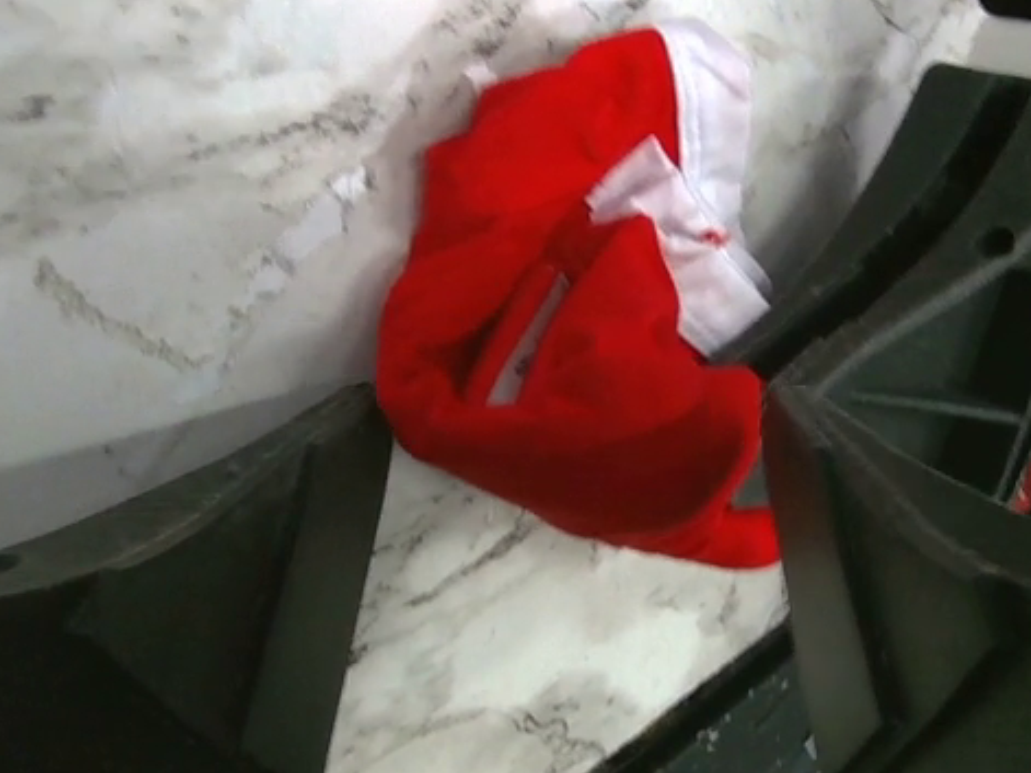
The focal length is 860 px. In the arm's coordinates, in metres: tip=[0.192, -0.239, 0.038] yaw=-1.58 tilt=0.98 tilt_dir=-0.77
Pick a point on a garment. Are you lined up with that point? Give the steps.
Garment: pixel (576, 274)
Spot straight below the gripper: (572, 405)
Error right in the picture: about 0.014 m
Error up in the picture: about 0.019 m
Picture right, in the arm's axes = (cos(yaw), sin(yaw)) = (cos(-1.58), sin(-1.58)) = (-0.009, -1.000)
Picture up, in the arm's axes = (-sin(yaw), cos(yaw)) = (1.000, -0.009)
Move = error right * picture right + error up * picture up = 0.014 * (-0.009, -1.000) + 0.019 * (1.000, -0.009) = (0.019, -0.014) m
Target = tip + move = (0.192, -0.239) + (0.019, -0.014) = (0.211, -0.253) m
Distance to move = sqrt(0.019^2 + (-0.014)^2) = 0.024 m
Lined up (within 0.02 m)? 0.024 >= 0.02, so no
